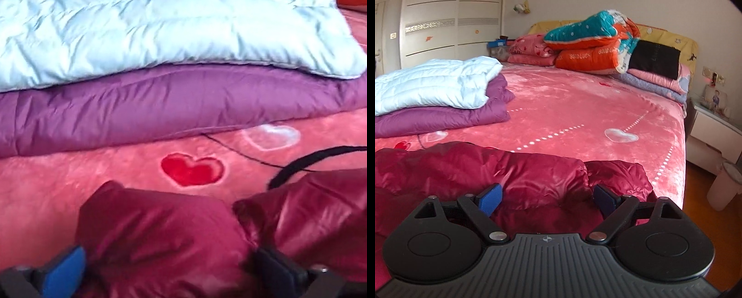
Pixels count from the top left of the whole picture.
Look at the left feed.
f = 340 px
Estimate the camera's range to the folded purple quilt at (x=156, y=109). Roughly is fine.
28 cm
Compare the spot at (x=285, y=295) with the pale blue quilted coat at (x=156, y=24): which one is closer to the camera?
the spot at (x=285, y=295)
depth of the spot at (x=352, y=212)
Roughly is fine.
14 cm
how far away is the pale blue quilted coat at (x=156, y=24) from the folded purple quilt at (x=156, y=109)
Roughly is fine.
7 cm
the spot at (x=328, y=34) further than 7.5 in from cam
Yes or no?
yes
